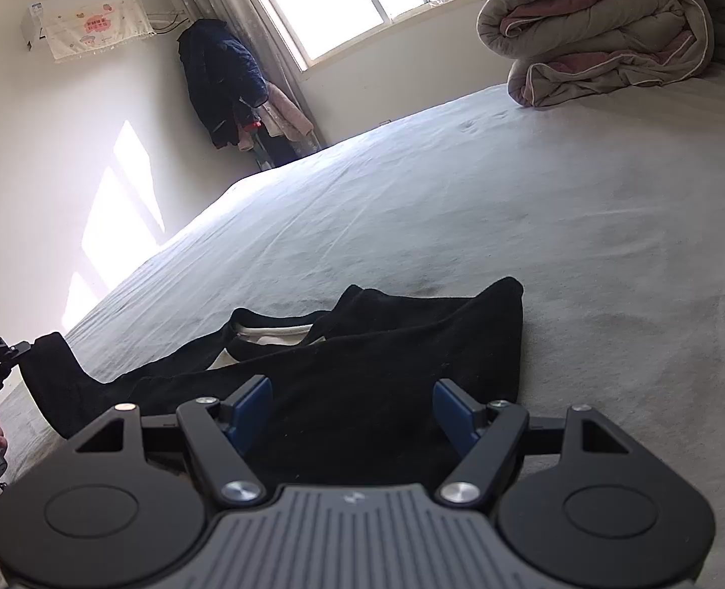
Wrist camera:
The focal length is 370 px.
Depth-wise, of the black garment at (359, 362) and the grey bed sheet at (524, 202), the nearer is the black garment.
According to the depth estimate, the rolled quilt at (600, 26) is 0.44 m from the camera.
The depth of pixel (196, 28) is 1.90 m.
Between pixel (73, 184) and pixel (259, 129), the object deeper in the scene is pixel (259, 129).
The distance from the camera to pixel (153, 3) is 1.78 m.
